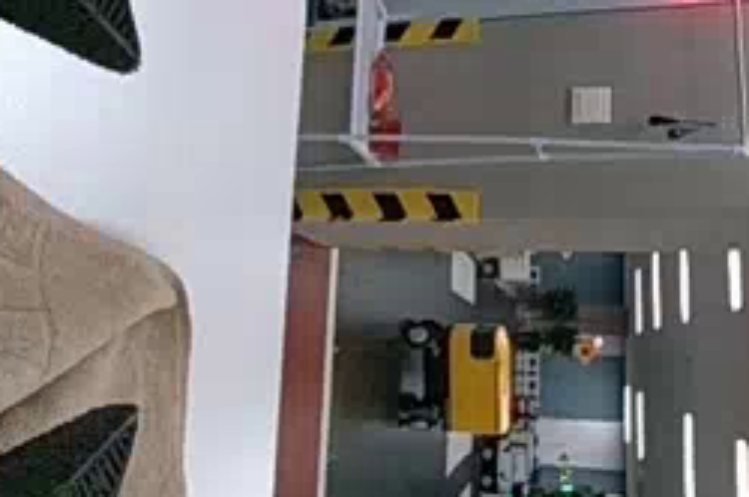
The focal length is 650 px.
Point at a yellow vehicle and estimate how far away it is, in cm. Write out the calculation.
Position in the image: (456, 381)
Edges: (454, 428), (458, 323)
Apparent span = √((458 − 454)² + (428 − 323)²) = 105 px
Real span ≈ 72.5 cm
Distance from the camera = focal length × real span / apparent span = 650 × 72.5 / 105 = 448.8 cm
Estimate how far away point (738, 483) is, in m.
5.91
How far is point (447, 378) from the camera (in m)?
4.69
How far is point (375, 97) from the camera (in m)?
2.10
